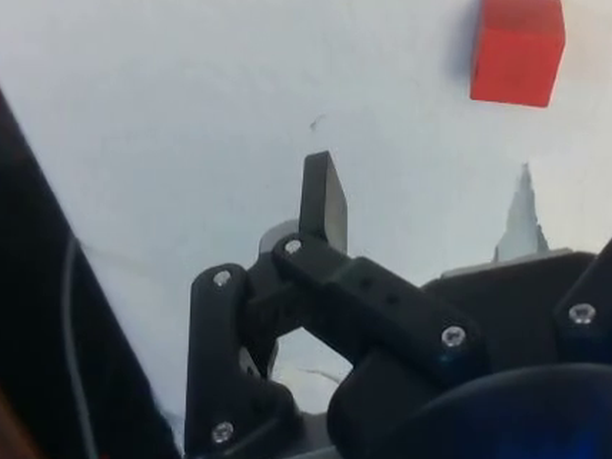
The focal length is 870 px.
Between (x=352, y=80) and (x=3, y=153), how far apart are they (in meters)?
1.09

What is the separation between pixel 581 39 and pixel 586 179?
0.376 ft

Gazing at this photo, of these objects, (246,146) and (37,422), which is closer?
(246,146)

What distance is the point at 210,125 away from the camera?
0.64 metres

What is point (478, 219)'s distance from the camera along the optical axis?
66.0cm

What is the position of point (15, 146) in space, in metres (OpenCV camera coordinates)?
(-0.491, -0.140, 1.526)

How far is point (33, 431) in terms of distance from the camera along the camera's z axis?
121.4 cm

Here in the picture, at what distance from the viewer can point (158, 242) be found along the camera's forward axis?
728 mm

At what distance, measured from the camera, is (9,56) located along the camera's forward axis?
0.63 meters

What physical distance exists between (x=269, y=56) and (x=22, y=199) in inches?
42.47

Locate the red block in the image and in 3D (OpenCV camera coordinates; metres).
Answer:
(519, 49), at (0.125, -0.105, 0.504)

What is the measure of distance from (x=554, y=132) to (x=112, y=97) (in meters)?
0.31

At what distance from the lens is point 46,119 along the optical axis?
659 millimetres

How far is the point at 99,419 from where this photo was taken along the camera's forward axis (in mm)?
1231

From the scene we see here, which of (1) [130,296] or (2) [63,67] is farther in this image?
(1) [130,296]

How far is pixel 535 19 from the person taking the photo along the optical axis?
51.1cm

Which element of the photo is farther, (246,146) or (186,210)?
(186,210)

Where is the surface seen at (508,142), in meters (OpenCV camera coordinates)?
(0.143, -0.062, 0.609)
